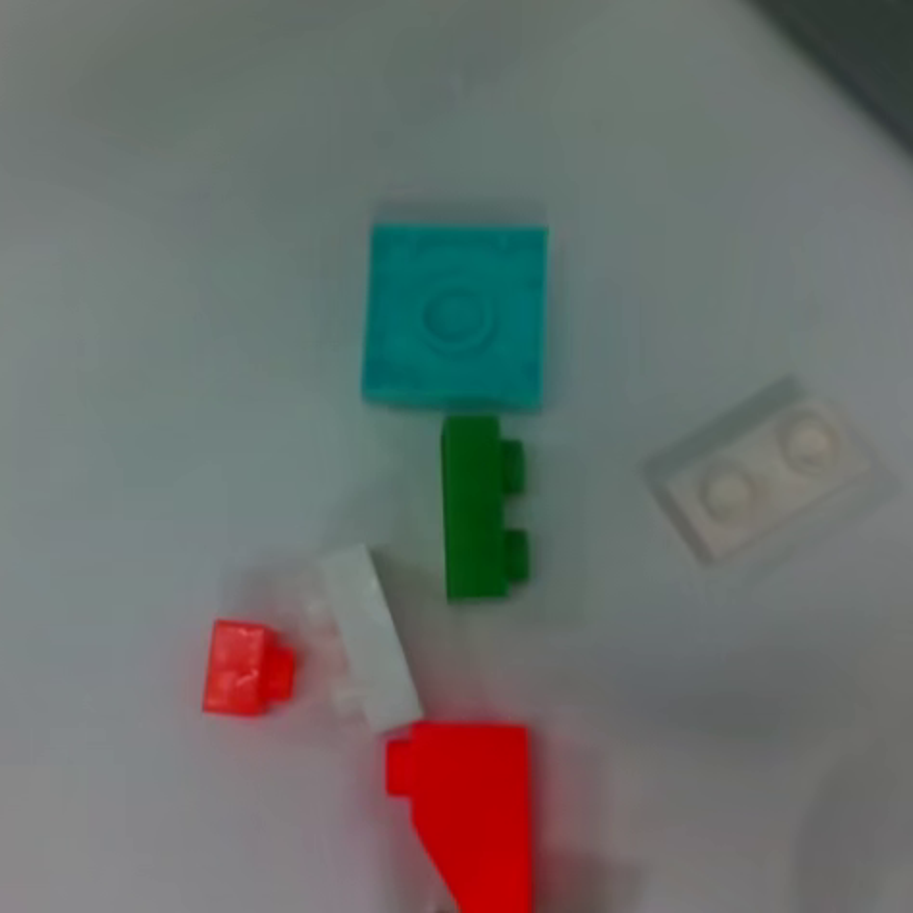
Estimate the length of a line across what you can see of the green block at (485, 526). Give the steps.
True size ≈ 3.1 cm
Edges: (482, 417), (488, 598)
Size in pixels = √((488 − 482)² + (598 − 417)²) = 181 px
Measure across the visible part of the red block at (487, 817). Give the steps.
True size ≈ 1.9 cm
Edges: (413, 819), (533, 816)
Size in pixels = √((533 − 413)² + (819 − 816)²) = 120 px
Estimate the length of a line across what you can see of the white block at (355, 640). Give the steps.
True size ≈ 3.1 cm
Edges: (329, 557), (385, 731)
Size in pixels = √((385 − 329)² + (731 − 557)²) = 183 px
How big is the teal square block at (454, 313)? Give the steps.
True size ≈ 3.3 cm
Edges: (451, 409), (458, 228)
Size in pixels = √((458 − 451)² + (409 − 228)²) = 181 px
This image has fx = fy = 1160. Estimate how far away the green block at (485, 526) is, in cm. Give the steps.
Distance = focal length × true size / size in pixels = 1160 × 3.1 / 181 = 19.9 cm
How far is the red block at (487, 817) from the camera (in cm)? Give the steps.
Distance = focal length × true size / size in pixels = 1160 × 1.9 / 120 = 18.4 cm
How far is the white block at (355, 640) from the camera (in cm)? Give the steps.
Distance = focal length × true size / size in pixels = 1160 × 3.1 / 183 = 19.7 cm
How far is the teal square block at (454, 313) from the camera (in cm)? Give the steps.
Distance = focal length × true size / size in pixels = 1160 × 3.3 / 181 = 21.1 cm
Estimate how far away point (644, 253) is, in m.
0.22
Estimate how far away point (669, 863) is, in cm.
19.8
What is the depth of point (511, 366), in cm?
20.7
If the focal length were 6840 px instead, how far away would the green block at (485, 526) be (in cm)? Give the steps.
Distance = focal length × true size / size in pixels = 6840 × 3.1 / 181 = 117.1 cm
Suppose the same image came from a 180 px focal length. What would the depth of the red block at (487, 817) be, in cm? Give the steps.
Distance = focal length × true size / size in pixels = 180 × 1.9 / 120 = 2.9 cm
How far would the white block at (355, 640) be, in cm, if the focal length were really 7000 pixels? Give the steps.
Distance = focal length × true size / size in pixels = 7000 × 3.1 / 183 = 118.6 cm
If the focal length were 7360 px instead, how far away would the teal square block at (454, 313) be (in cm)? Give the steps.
Distance = focal length × true size / size in pixels = 7360 × 3.3 / 181 = 134.2 cm
